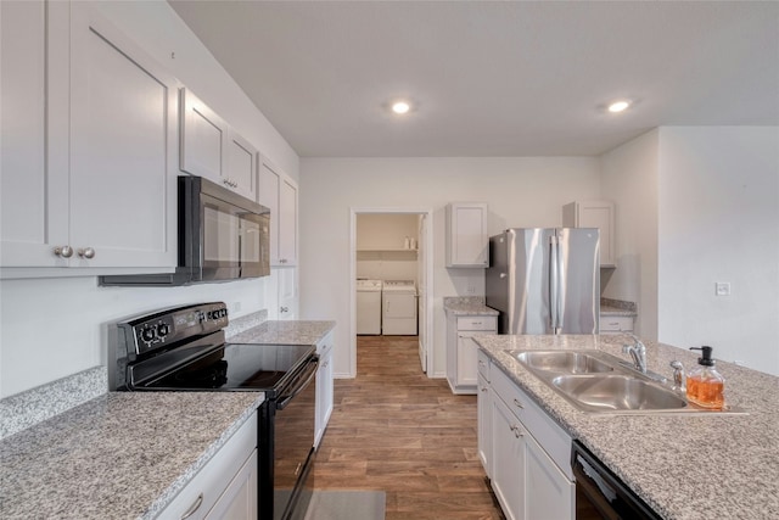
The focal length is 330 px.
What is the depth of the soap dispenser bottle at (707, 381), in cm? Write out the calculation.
Endpoints: (704, 345), (705, 409)
Real span: about 21.5 cm
Span in the image = sqrt((705 - 704)^2 + (409 - 345)^2) = 64 px
Depth = focal length * real span / span in the image = 330 * 21.5 / 64 = 110.9 cm
